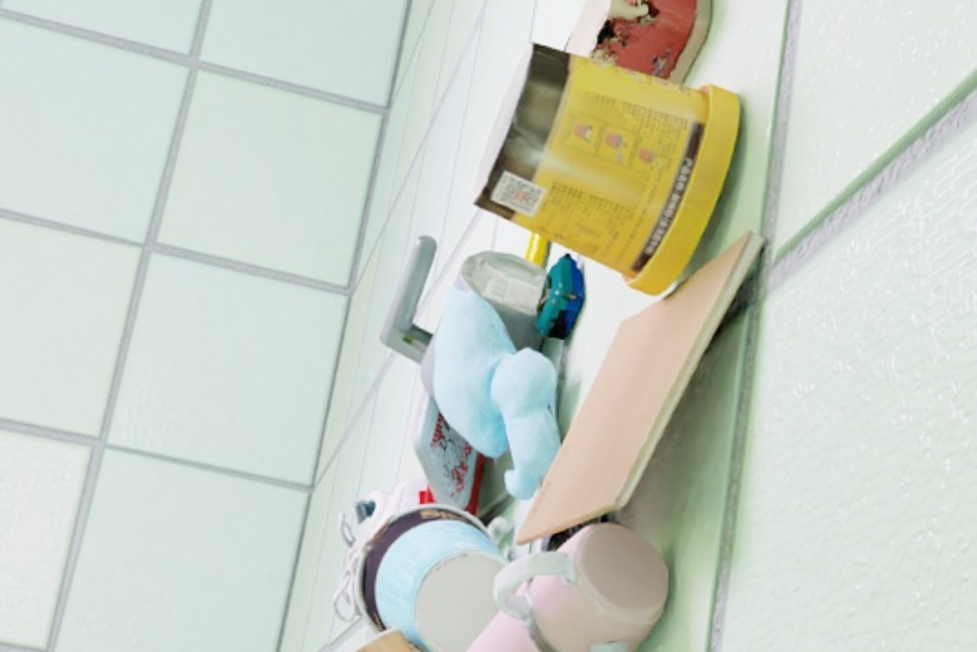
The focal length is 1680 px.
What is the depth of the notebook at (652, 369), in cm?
87.4
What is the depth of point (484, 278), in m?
1.23
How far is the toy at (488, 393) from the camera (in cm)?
118.3
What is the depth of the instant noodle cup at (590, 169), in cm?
90.2
